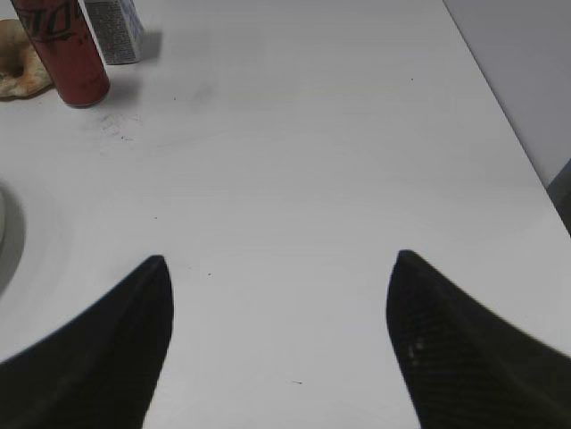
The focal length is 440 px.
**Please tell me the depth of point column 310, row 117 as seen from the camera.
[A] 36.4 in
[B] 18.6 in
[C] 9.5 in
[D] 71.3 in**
B

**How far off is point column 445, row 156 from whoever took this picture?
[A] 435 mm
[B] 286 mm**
A

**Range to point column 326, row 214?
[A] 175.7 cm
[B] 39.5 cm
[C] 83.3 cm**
B

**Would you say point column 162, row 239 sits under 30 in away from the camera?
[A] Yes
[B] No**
A

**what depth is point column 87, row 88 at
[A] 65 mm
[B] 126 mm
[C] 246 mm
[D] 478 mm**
D

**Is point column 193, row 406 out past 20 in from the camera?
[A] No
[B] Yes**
A

